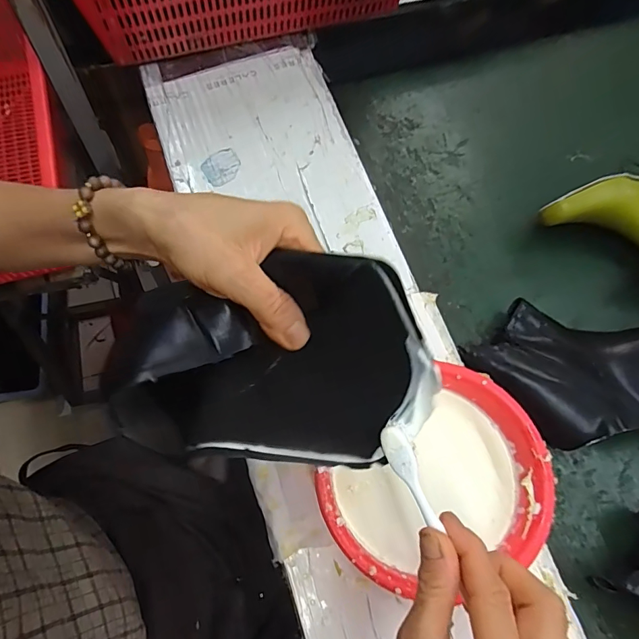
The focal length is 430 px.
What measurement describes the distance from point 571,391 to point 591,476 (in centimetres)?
10.7

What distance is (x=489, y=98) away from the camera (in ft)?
2.249

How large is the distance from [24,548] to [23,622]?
4.1 centimetres

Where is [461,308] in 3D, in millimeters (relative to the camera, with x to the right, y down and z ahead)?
(168, -9, 544)

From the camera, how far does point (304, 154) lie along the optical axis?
56.7cm

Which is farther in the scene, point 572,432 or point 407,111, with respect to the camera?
point 407,111

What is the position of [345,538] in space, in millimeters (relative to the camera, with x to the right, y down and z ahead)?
(20, 179, 333)

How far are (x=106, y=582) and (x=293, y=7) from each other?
0.684 metres

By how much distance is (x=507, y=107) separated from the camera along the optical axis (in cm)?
68.5

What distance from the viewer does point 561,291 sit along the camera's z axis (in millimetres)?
571

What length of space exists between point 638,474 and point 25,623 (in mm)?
572

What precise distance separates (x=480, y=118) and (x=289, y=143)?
290mm

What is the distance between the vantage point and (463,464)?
406 millimetres

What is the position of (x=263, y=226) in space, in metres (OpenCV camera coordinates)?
(-0.033, -0.051, 0.248)

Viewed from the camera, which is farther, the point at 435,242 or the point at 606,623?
the point at 435,242

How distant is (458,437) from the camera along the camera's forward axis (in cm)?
41.1

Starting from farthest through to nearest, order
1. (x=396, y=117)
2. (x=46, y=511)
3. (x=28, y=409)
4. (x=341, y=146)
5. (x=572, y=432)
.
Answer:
1. (x=28, y=409)
2. (x=396, y=117)
3. (x=341, y=146)
4. (x=572, y=432)
5. (x=46, y=511)

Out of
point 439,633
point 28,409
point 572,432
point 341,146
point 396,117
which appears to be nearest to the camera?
point 439,633

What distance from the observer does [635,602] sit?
15.57 inches

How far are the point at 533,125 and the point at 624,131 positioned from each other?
131 mm

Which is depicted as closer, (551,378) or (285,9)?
(551,378)

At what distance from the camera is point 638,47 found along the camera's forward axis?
0.770m

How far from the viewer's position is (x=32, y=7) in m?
0.466
